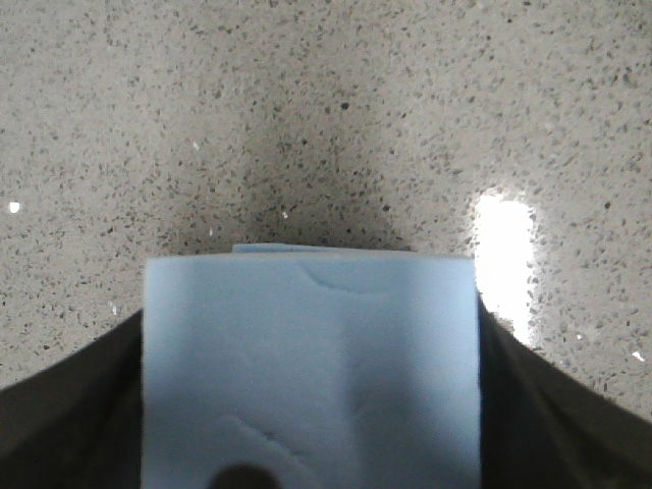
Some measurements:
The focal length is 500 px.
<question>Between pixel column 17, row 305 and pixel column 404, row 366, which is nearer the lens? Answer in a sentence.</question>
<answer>The nearer to the camera, of pixel column 404, row 366 and pixel column 17, row 305, is pixel column 404, row 366.</answer>
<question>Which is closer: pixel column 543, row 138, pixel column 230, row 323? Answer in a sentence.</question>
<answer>Between pixel column 230, row 323 and pixel column 543, row 138, the nearer to the camera turns out to be pixel column 230, row 323.</answer>
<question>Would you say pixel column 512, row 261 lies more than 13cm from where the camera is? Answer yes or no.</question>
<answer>yes</answer>
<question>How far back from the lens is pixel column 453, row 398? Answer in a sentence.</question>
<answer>In camera coordinates, pixel column 453, row 398 has a depth of 9cm.</answer>
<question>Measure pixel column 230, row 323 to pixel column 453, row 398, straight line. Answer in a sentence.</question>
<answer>Taking depth into account, pixel column 230, row 323 and pixel column 453, row 398 are 4cm apart.</answer>
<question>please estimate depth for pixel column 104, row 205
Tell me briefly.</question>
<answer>Pixel column 104, row 205 is at a depth of 23cm.</answer>
